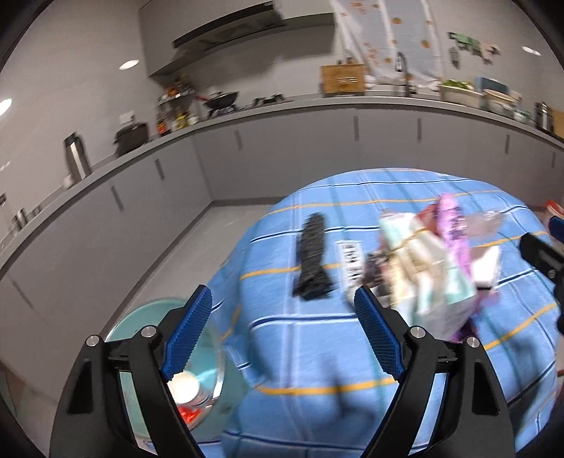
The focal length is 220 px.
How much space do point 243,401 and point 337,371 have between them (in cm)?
11.4

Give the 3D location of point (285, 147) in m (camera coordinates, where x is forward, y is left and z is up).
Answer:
(1.434, -0.022, 0.585)

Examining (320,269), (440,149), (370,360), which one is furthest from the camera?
(440,149)

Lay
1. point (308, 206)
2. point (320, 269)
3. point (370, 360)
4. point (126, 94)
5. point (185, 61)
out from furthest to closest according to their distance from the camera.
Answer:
point (185, 61) → point (126, 94) → point (308, 206) → point (320, 269) → point (370, 360)

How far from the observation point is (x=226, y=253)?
136.3 cm

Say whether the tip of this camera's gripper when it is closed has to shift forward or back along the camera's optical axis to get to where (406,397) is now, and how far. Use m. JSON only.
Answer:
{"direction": "back", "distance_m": 0.090}

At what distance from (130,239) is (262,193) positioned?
3.416ft

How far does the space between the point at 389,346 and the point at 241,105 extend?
7.165 ft

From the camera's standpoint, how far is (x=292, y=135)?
1370mm

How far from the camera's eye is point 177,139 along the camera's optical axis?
1.382 metres

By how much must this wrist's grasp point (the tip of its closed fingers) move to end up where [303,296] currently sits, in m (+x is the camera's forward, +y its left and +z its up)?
(0.109, -0.024, -0.039)

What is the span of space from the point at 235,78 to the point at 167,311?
6.889ft

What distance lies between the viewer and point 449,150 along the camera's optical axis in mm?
1082

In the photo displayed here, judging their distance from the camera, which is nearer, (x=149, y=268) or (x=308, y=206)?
(x=308, y=206)

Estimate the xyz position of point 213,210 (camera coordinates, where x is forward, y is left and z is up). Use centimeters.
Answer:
(187.4, 62.0, 19.0)

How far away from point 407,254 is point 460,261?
58 millimetres

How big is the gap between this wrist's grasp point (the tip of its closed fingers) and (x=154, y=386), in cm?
9.6

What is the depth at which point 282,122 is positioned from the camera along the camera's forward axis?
4.350 feet

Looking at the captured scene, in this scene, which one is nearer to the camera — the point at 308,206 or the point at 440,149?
the point at 308,206

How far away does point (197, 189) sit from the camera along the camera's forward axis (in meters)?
1.673

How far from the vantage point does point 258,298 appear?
0.252 meters

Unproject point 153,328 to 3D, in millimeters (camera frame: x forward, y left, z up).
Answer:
(66, 49, -37)

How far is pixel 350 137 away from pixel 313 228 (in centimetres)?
122.8

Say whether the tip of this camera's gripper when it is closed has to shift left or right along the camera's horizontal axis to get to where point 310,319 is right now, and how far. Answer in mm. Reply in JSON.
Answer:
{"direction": "right", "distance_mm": 29}

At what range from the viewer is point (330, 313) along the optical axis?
217mm

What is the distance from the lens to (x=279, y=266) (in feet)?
0.955

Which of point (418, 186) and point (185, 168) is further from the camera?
point (185, 168)
